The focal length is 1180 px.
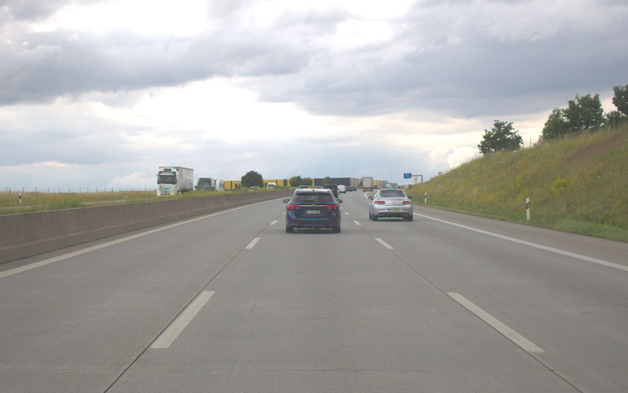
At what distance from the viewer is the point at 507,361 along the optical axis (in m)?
10.3

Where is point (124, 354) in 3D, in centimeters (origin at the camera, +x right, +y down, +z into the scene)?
(-168, 139, 1049)

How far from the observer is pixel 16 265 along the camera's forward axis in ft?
73.1

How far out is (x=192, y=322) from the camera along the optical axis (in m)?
13.0

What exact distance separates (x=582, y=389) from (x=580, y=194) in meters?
54.6

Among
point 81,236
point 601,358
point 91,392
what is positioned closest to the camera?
point 91,392

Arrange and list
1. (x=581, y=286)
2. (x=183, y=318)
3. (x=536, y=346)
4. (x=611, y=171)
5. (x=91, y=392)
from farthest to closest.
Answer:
(x=611, y=171), (x=581, y=286), (x=183, y=318), (x=536, y=346), (x=91, y=392)

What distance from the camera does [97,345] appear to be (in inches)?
438

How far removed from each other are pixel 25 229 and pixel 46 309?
1032 cm

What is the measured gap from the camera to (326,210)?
36.2 metres

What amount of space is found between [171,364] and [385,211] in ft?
135

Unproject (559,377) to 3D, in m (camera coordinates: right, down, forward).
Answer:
(1.95, 1.43, 9.41)

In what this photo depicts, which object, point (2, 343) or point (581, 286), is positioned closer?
point (2, 343)

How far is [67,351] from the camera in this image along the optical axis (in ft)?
35.1

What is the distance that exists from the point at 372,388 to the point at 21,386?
8.66 ft

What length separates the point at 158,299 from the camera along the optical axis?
1555 centimetres

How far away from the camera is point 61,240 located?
27254 mm

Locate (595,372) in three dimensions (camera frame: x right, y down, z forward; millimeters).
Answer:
(2293, 1424, 9640)

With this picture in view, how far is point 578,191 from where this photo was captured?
64.6 m

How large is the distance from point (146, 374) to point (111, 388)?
68cm

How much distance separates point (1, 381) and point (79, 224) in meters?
20.9

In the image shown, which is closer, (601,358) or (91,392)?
(91,392)

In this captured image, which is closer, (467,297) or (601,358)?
(601,358)
